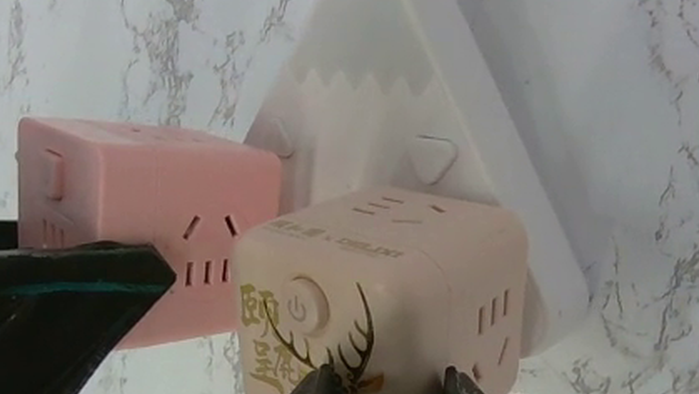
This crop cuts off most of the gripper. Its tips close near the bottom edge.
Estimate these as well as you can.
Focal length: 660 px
(1) My fingers vs the pink socket block at (179, 191): how far apart, left to right, in centimetres? Count right as positive.
Solution: -6
(2) Going 10 centimeters along the direction the fingers point: short of the pink socket block at (179, 191) still? Reply YES or NO.
Solution: NO
(3) does the deer-printed block at (387, 286) fall within 4 centimeters of gripper tips
Reply YES or NO.
Solution: YES
